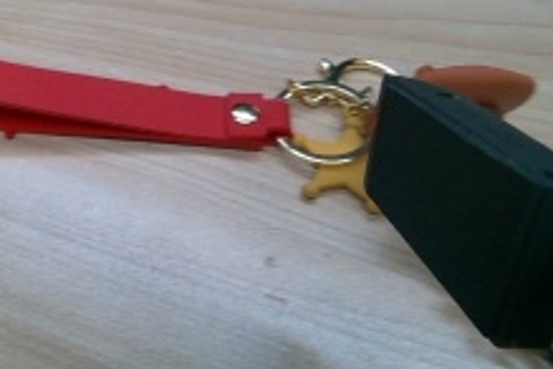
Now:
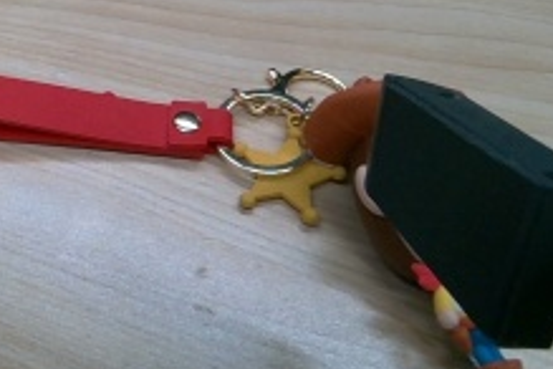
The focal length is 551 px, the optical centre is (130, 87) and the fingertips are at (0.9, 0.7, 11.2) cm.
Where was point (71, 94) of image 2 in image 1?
[125, 88]
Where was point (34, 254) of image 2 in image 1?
[100, 245]
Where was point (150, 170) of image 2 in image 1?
[210, 162]
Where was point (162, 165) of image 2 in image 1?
[223, 157]
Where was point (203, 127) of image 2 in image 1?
[261, 118]
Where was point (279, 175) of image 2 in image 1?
[340, 165]
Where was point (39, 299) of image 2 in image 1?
[110, 290]
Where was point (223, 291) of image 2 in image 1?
[293, 280]
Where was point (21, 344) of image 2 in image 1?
[96, 335]
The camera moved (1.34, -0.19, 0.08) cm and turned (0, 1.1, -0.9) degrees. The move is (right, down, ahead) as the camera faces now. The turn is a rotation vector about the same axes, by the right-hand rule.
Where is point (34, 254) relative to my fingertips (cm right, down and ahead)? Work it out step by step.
Same point in image 1: (100, 245)
Lens distortion: small
With the camera's turn undone = (100, 245) rotated by (0, -1.1, 0.9) degrees = (87, 245)
Parallax in x = 87 - 34 = 53 px
Pixels from centre = 87 - 130 = -43 px
Depth = (focal length × move right - pixels from centre × move ahead) / parallax = (551 × 1.34 - (-43) × 0.08) / 53 = (738.34 - (-3.44)) / 53 = 741.78 / 53 = 14.0 cm
Right of the camera = (x - centre x) × depth / focal length = (34 - 130) × 14.0 / 551 = -2.4 cm
Down from the camera = (y - centre y) × depth / focal length = (254 - 87) × 14.0 / 551 = 4.2 cm
Offset = (right, down, depth) - fingertips = (-2.4, 4.2, 14.0) - (0.9, 0.7, 11.2) = (-3.3, 3.5, 2.8) cm
Is that point where the fingertips would close? no
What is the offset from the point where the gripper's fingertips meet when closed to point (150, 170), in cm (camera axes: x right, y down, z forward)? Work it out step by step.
Same point in image 1: (210, 162)
Lens distortion: small
With the camera's turn undone = (210, 162) rotated by (0, -1.1, 0.9) degrees = (198, 163)
Parallax in x = 198 - 150 = 48 px
Pixels from centre = 198 - 130 = 68 px
Depth = (focal length × move right - pixels from centre × move ahead) / parallax = (551 × 1.34 - 68 × 0.08) / 48 = (738.34 - 5.44) / 48 = 732.9 / 48 = 15.3 cm
Right of the camera = (x - centre x) × depth / focal length = (150 - 130) × 15.3 / 551 = 0.6 cm
Down from the camera = (y - centre y) × depth / focal length = (170 - 87) × 15.3 / 551 = 2.3 cm
Offset = (right, down, depth) - fingertips = (0.6, 2.3, 15.3) - (0.9, 0.7, 11.2) = (-0.3, 1.6, 4.1) cm
Is that point where the fingertips would close? no
